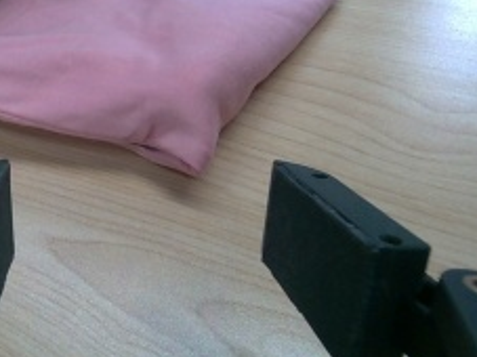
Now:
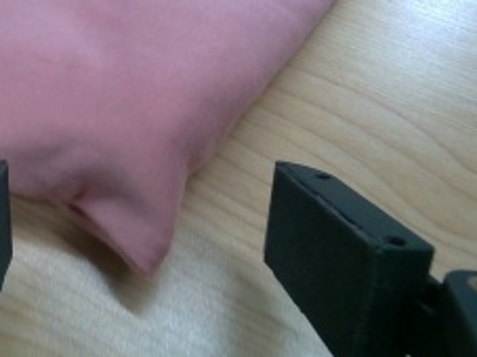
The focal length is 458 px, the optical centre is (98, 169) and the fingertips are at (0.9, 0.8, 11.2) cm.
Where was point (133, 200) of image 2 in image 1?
[185, 128]
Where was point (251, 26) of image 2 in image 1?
[255, 27]
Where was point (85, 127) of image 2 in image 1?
[151, 89]
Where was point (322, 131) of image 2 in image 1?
[319, 101]
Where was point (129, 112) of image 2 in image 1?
[177, 77]
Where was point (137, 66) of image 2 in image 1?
[180, 54]
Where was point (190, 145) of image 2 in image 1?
[219, 94]
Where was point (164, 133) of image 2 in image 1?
[201, 85]
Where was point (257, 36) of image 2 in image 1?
[260, 33]
